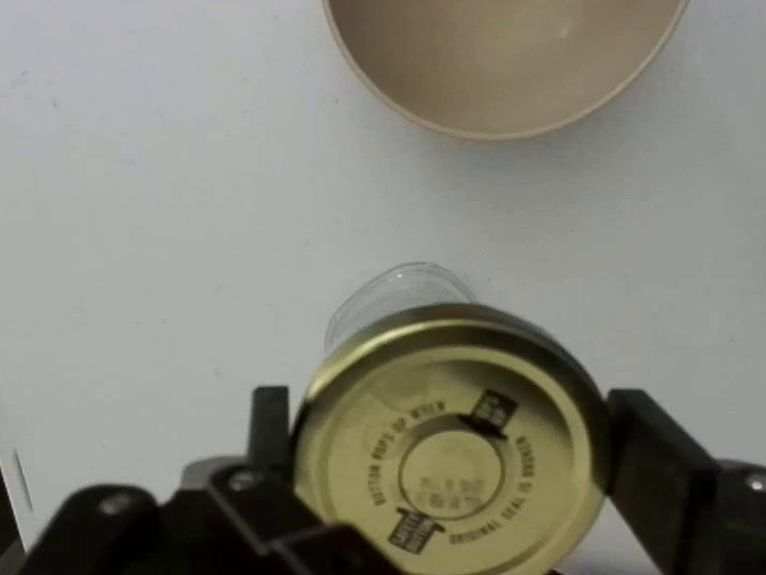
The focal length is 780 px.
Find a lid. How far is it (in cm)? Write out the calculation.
Pixel: (453, 414)
Edge pixels: (331, 356), (587, 530)
Span in the image = √((587 - 331)² + (530 - 356)²) = 310 px
Actual span ≈ 6.5 cm
Distance = focal length × actual span / span in the image = 780 × 6.5 / 310 = 16.4 cm
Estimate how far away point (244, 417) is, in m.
0.451
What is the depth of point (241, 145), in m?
0.415
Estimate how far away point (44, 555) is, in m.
0.103
